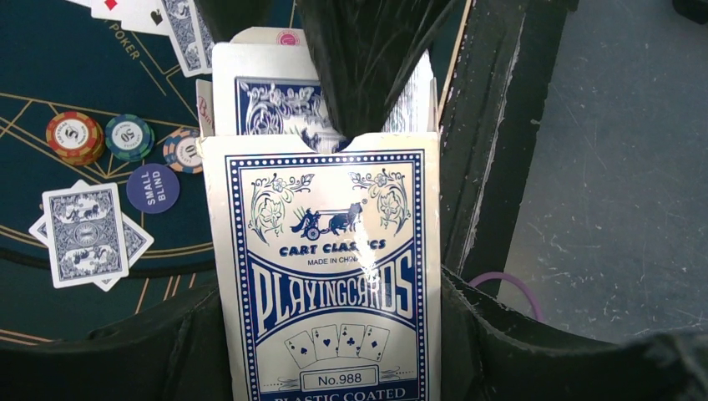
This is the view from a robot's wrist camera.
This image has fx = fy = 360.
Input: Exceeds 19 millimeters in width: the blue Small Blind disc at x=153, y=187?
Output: yes
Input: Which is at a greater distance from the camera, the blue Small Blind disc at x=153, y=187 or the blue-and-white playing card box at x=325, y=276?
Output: blue Small Blind disc
